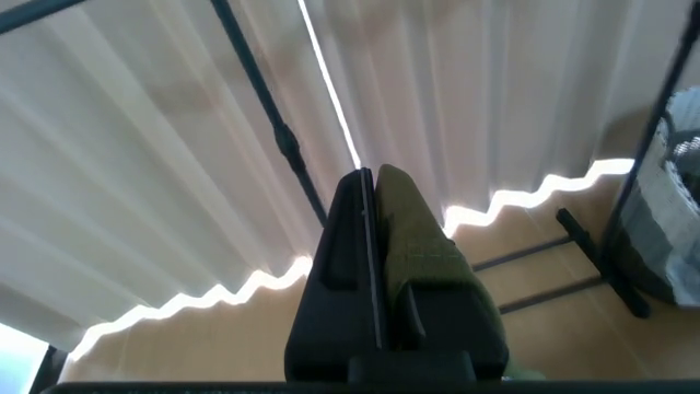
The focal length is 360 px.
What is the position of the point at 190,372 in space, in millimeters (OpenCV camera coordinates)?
(-544, 624, 1230)

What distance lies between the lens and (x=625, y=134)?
1159 millimetres

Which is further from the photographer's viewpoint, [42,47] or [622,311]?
[622,311]

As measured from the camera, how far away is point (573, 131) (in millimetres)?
1113

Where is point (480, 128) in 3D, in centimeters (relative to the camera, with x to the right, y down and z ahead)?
(38.5, -19.0, 101.2)

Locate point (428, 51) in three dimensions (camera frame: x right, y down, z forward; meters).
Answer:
(0.199, -0.347, 0.856)

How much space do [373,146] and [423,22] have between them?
339 millimetres

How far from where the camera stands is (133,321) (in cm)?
143.4

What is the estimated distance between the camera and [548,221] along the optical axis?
48.04 inches

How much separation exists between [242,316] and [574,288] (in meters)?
1.12

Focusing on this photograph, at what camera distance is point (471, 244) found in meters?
1.25

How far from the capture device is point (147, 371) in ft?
4.20

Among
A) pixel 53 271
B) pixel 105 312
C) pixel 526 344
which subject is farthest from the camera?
pixel 105 312

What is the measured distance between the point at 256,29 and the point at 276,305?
94.6 centimetres

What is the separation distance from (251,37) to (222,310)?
40.24 inches

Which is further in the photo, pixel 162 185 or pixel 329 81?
pixel 162 185

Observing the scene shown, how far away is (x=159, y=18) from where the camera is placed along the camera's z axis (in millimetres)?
699

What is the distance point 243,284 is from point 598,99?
134.8 cm

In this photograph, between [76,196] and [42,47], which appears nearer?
[42,47]

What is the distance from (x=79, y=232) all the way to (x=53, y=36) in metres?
0.61

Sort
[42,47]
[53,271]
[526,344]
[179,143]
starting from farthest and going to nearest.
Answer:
1. [53,271]
2. [526,344]
3. [179,143]
4. [42,47]

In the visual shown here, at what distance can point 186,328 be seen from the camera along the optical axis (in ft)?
4.43

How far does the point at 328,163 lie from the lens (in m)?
1.01
